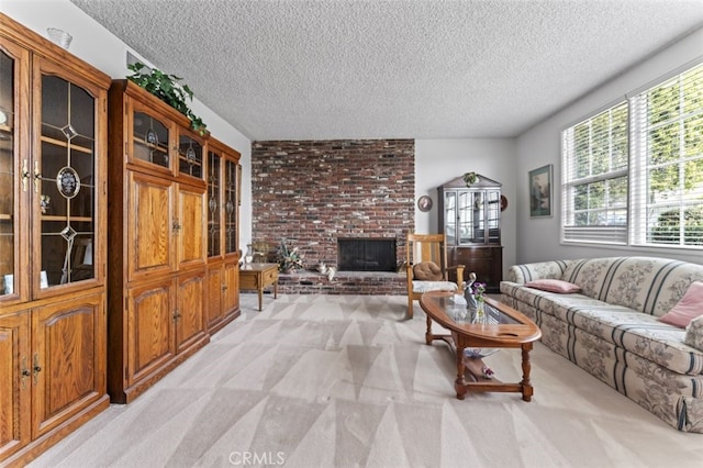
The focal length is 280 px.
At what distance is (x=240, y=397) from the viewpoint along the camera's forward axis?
185 centimetres

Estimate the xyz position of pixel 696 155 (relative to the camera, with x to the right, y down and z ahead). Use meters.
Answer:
(2.94, -0.67, 2.34)

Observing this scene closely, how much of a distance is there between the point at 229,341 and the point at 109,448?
1.35 m

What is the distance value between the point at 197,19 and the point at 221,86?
3.48 ft

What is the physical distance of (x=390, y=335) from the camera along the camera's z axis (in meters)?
2.92

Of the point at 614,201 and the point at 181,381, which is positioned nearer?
the point at 181,381

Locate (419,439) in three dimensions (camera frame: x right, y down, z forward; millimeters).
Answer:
(363, 1106, 1478)

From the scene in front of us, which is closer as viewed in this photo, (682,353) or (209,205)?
(682,353)

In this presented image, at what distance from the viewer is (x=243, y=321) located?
132 inches

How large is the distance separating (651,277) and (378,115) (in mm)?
3433

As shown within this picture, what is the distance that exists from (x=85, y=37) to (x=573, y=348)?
180 inches

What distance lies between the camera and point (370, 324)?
3250 millimetres

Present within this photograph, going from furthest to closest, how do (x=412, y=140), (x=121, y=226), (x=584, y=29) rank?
(x=412, y=140), (x=584, y=29), (x=121, y=226)

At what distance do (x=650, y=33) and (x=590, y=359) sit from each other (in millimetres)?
2749

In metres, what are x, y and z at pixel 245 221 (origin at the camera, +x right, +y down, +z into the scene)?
(-1.91, -0.23, 4.96)

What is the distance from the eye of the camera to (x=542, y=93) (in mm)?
3354

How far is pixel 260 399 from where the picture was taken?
1829 mm

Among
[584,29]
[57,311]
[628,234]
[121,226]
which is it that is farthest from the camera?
[628,234]

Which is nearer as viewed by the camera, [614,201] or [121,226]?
[121,226]

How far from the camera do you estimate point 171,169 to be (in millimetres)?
2211

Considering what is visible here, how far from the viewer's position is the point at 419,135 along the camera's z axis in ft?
16.0

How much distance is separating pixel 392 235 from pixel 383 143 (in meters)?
1.72

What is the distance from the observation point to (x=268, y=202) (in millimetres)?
5203
